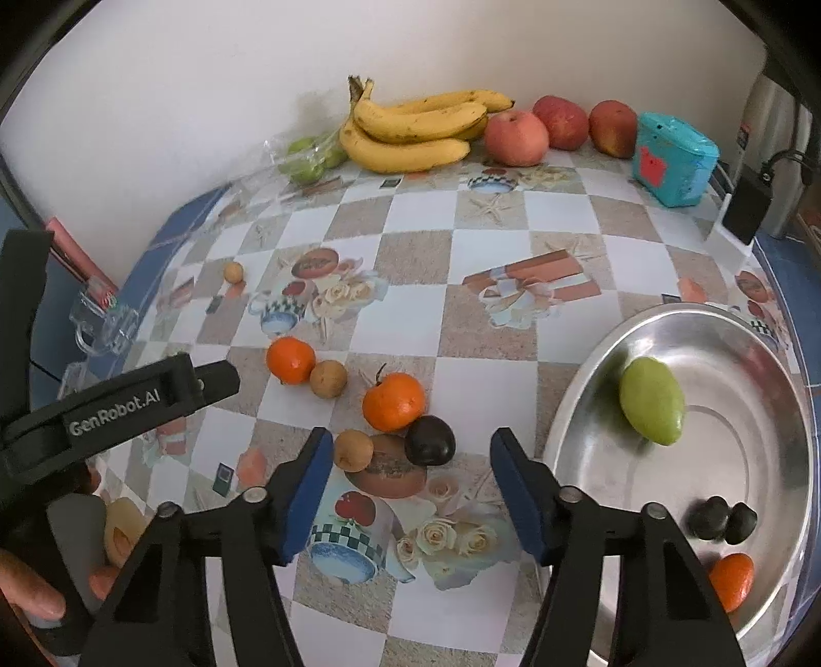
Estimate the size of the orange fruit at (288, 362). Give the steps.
True size ≈ 3.1 cm
Edge pixels: (280, 381), (299, 340)
Size in pixels = √((299 - 280)² + (381 - 340)²) = 45 px
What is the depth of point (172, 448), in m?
0.225
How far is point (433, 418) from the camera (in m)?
0.169
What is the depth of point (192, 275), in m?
0.346
